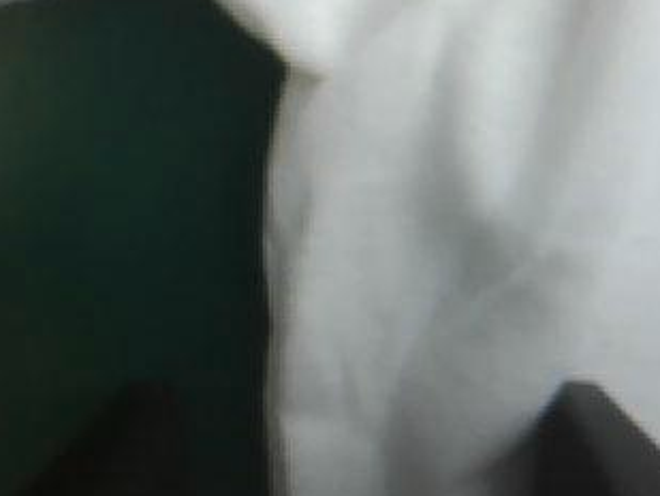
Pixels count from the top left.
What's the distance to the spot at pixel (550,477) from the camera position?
Approximately 0.111 meters.
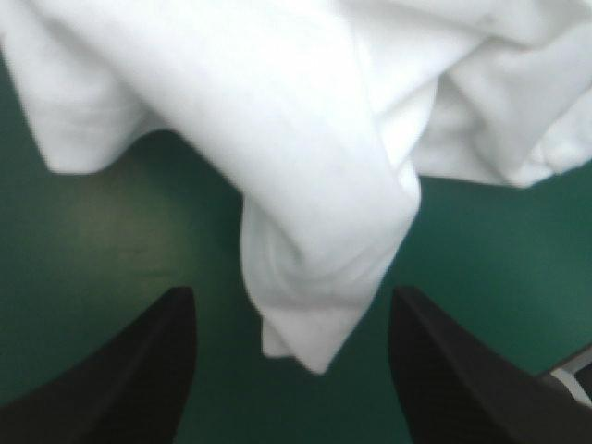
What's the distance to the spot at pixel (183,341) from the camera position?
Approximately 0.106 meters.
